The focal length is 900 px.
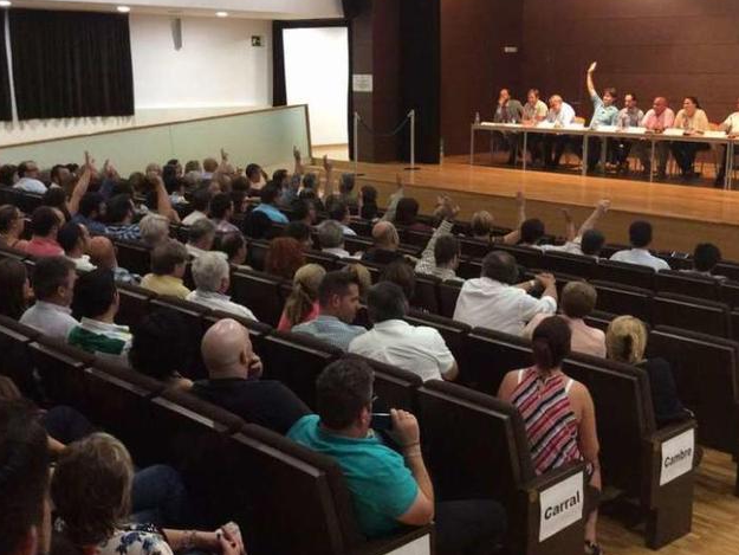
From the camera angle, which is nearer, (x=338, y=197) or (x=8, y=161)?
(x=338, y=197)

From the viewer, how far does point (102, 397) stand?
2.96m

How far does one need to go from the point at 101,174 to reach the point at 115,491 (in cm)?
800

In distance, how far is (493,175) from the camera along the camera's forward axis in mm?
12158

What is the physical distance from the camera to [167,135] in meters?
11.9

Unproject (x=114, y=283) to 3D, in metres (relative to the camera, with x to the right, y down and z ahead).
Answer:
(-1.01, 0.02, 3.57)

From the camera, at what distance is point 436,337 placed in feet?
11.8

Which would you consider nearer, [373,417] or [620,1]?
[373,417]

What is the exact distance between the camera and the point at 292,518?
2.40 metres

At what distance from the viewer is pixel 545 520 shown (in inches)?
117

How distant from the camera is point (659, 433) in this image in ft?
11.4

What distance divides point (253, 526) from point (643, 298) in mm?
3094

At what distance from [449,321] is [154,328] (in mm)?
1490

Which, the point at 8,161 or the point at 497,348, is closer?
the point at 497,348

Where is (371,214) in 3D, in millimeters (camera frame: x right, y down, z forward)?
(23, -582, 8314)

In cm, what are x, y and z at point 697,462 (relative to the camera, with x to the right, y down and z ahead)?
(138, 78, 375)

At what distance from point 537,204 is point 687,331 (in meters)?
5.83

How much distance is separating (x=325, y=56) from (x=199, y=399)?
1600cm

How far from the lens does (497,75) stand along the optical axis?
15384mm

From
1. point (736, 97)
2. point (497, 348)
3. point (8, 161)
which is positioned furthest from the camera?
point (736, 97)

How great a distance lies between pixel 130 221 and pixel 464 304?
3.23 metres

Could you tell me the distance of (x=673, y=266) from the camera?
22.5ft

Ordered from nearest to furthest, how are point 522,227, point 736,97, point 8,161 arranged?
1. point 522,227
2. point 8,161
3. point 736,97
